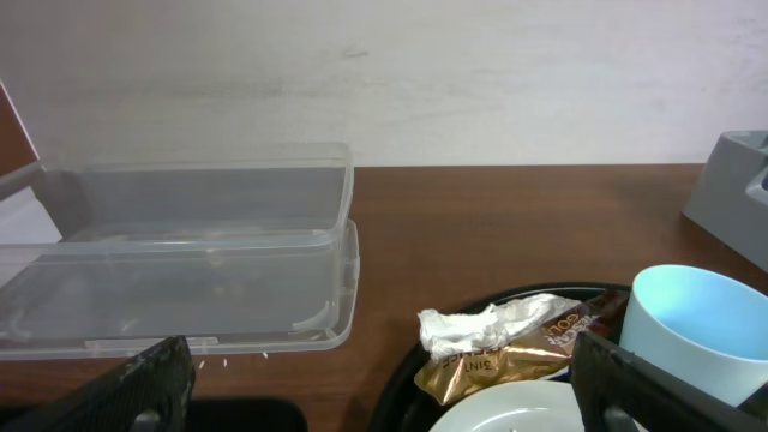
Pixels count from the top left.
If the plate at (523, 406) were pushed to the right in the image, would it end up nearer the photo's centre?
(1) no
(2) yes
Answer:
1
Someone directly in front of the camera, looking back at it, wants to face the plate at (523, 406). Should they turn left or right?
(1) right
(2) left
Answer:
2
